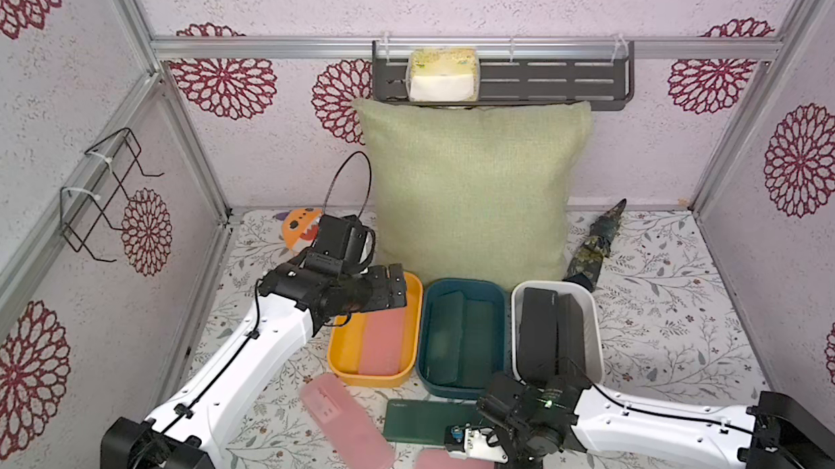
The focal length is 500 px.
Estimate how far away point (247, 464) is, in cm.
85.6
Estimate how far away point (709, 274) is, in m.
1.123
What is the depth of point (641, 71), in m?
1.023
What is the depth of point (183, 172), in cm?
112.4
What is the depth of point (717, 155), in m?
1.153
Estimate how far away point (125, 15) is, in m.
0.873
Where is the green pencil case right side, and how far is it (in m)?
(445, 309), 1.024 m
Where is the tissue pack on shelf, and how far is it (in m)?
(435, 74), 0.921 m
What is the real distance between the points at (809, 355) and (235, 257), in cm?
117.9
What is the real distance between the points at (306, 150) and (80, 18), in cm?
46.2
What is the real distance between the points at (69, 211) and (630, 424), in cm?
79.4
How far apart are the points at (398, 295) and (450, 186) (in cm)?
25.8
